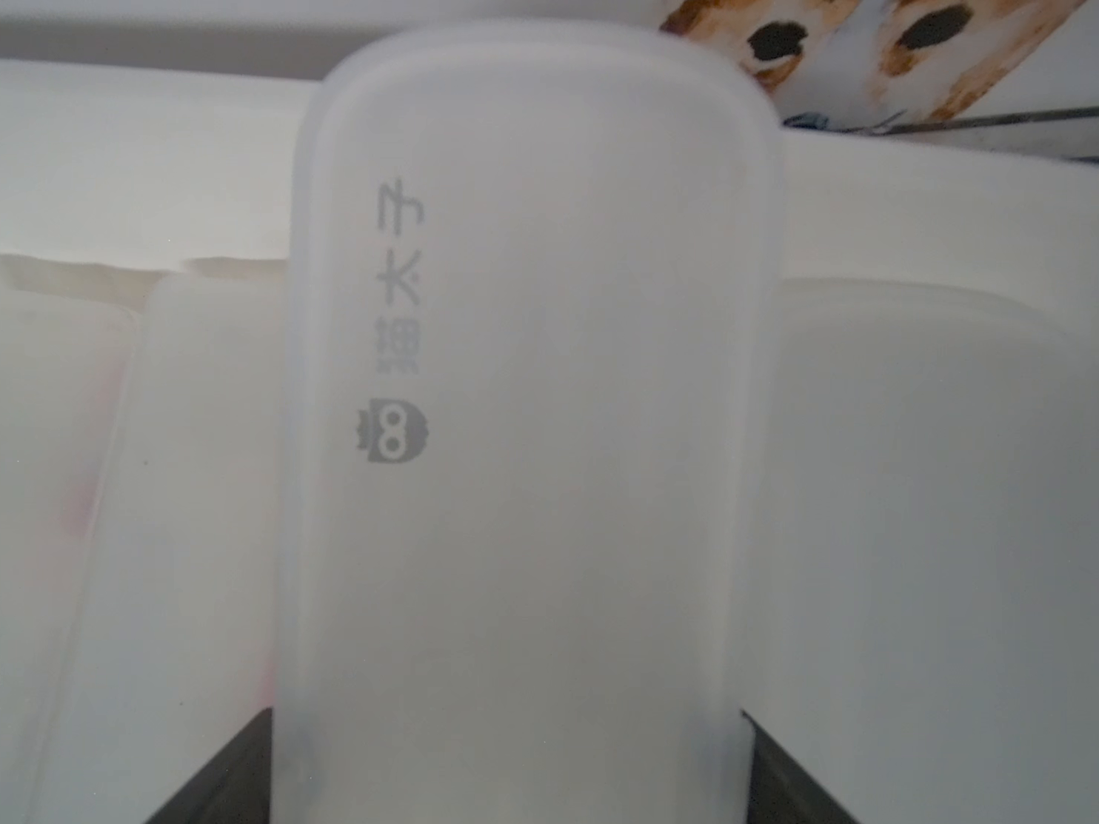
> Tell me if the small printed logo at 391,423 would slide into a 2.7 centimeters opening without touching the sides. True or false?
true
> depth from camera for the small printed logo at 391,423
I'd estimate 80 millimeters.
